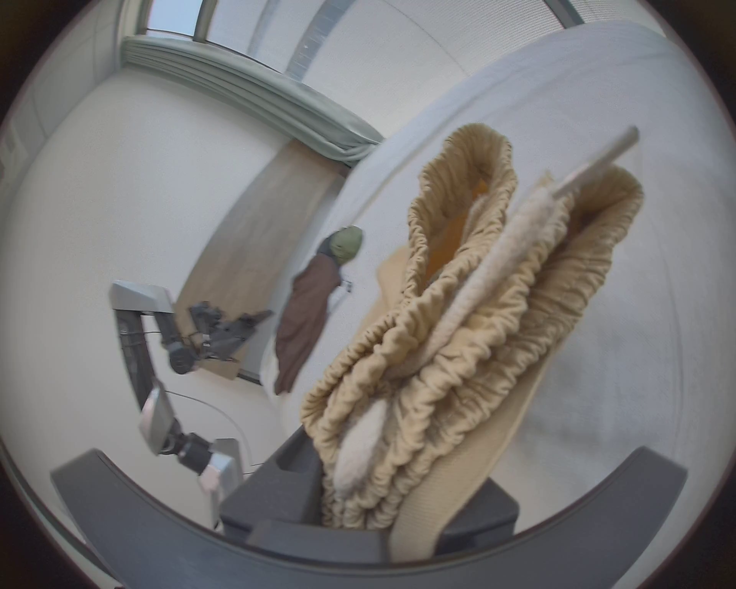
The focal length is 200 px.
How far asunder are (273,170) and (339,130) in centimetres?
47.3

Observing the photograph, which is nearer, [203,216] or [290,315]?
[290,315]

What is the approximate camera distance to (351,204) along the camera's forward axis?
0.784m

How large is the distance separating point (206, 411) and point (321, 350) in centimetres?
80.2

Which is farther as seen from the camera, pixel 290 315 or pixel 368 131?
pixel 368 131

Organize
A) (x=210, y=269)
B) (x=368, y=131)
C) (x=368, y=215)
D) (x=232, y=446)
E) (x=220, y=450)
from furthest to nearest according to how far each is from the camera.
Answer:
(x=368, y=131) > (x=210, y=269) > (x=368, y=215) > (x=232, y=446) > (x=220, y=450)

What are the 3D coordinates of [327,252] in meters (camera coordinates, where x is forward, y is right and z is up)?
(0.593, -0.122, 0.133)

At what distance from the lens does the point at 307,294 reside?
556mm

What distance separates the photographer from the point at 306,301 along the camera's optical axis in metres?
0.543

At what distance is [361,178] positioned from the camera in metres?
0.920

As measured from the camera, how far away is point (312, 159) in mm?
1130

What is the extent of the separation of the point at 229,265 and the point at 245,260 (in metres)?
0.081

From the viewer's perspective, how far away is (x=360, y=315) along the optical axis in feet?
1.224

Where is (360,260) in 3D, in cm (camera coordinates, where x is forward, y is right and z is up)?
(47.5, -1.5, 8.5)

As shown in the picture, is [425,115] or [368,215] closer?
[368,215]

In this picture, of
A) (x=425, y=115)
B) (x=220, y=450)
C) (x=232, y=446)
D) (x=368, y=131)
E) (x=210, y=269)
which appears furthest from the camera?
(x=368, y=131)

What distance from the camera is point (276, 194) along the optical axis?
98.5 centimetres

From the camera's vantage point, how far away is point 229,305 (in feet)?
2.637

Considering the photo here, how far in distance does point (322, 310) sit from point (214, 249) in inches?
29.36

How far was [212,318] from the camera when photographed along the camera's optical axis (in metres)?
0.322

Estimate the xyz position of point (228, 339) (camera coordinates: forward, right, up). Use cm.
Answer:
(30.8, -25.0, -7.8)

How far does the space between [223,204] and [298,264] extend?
525 millimetres

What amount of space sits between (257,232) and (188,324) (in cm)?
55.1
